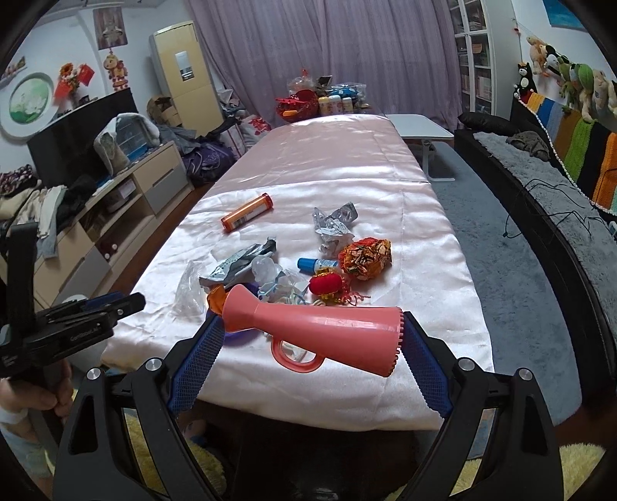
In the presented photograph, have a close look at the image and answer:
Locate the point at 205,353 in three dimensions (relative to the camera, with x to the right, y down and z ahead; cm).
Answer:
(-4.4, 4.2, 8.8)

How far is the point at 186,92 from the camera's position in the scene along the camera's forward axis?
5.350 ft

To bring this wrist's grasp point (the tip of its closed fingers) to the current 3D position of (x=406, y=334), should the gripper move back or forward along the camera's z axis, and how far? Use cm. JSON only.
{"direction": "back", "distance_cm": 3.0}

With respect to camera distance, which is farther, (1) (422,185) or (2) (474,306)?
(1) (422,185)

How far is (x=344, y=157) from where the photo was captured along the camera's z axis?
54.5 cm

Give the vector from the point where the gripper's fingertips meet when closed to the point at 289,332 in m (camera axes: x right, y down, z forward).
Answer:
(-0.010, 0.001, -0.021)

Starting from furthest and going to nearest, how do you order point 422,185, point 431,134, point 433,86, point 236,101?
point 236,101, point 433,86, point 431,134, point 422,185

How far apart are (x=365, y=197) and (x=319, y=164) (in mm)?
197

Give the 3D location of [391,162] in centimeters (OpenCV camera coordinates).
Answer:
(18.8, -20.5, 48.2)

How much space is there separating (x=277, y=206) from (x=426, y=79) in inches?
90.03

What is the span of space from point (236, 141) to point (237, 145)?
40 mm

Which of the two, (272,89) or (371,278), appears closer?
(371,278)

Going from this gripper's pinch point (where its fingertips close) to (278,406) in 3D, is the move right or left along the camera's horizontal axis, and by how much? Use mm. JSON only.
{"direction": "left", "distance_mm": 28}

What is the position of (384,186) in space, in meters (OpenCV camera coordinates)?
(0.140, -0.122, 0.407)

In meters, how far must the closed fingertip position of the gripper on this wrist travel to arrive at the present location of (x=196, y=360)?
0.07

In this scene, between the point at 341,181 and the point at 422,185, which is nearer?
the point at 422,185

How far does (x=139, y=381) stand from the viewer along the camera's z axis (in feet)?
0.19

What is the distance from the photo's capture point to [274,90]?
2.03m

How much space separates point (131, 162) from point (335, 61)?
1941mm

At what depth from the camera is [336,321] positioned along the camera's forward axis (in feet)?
0.35

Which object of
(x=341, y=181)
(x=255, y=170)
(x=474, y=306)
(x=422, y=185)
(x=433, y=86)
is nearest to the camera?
(x=474, y=306)

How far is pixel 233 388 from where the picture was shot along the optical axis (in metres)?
0.20

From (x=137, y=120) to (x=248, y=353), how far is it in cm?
188.7

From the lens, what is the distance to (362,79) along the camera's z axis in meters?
1.76

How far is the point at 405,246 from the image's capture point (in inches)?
11.58

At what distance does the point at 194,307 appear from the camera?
0.950 feet

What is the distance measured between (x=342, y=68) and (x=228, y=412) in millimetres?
2536
